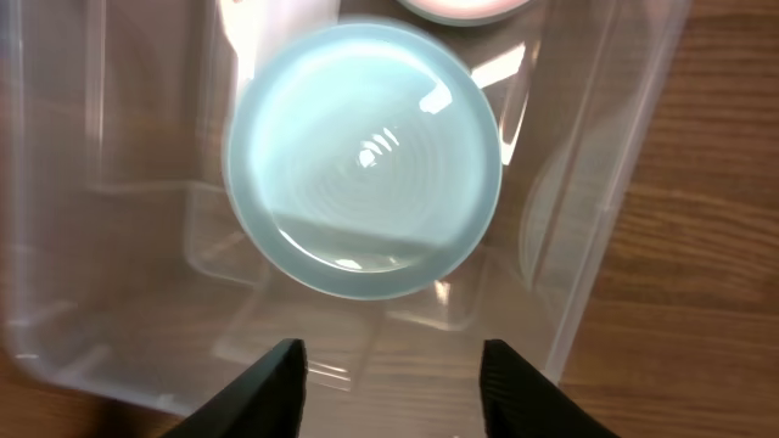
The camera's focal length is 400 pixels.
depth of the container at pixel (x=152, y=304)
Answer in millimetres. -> 358 mm
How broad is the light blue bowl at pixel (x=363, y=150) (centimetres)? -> 19.0 cm
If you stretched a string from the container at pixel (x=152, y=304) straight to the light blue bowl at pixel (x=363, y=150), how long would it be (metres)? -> 0.244 m
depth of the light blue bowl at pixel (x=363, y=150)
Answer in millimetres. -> 290 mm
